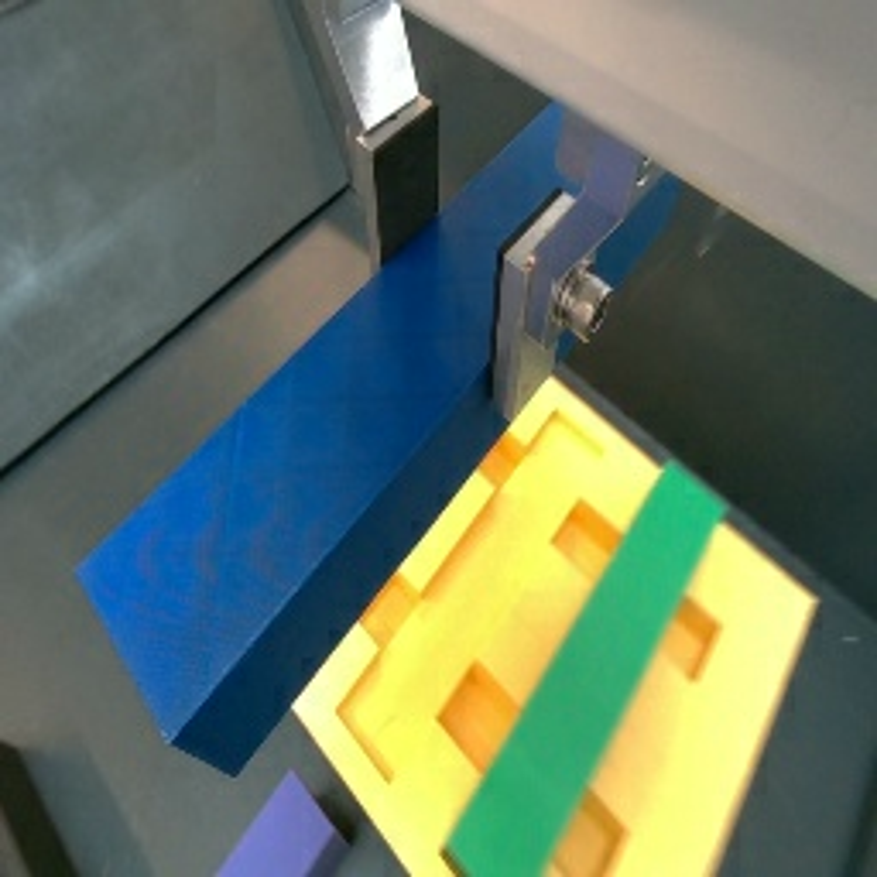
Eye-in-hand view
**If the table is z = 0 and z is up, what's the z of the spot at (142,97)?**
9.6 cm

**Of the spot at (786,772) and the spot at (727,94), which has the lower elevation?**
The spot at (786,772)

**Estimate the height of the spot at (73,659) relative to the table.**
0.0 cm

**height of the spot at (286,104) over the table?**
6.0 cm

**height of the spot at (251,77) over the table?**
7.9 cm

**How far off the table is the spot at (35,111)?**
11.1 cm

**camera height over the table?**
34.0 cm

